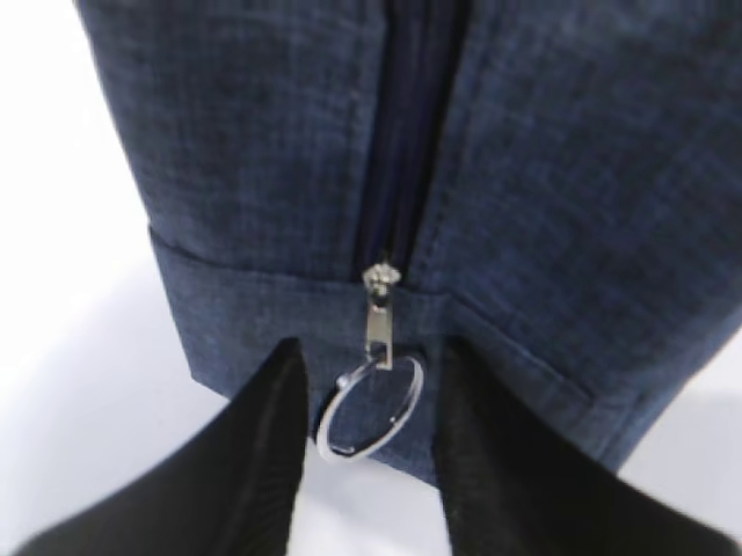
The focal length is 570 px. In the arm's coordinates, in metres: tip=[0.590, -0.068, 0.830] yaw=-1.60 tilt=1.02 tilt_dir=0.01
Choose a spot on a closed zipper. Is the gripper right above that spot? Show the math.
Closed zipper: at (400, 129)
Going straight down, the gripper lands at: (368, 376)
Error right in the image ~ 0.008 m
Error up in the image ~ 0.014 m
Image right, in the arm's axes = (cos(yaw), sin(yaw)) = (cos(-1.60), sin(-1.60)) = (-0.029, -1.000)
Image up, in the arm's axes = (-sin(yaw), cos(yaw)) = (1.000, -0.029)
Move = error right * image right + error up * image up = 0.008 * (-0.029, -1.000) + 0.014 * (1.000, -0.029) = (0.014, -0.008) m
Target = tip + move = (0.590, -0.068) + (0.014, -0.008) = (0.604, -0.076) m
Distance to move = sqrt(0.014**2 + (-0.008)**2) = 0.016 m
Lined up (within 0.02 m)? 0.016 < 0.02, so yes
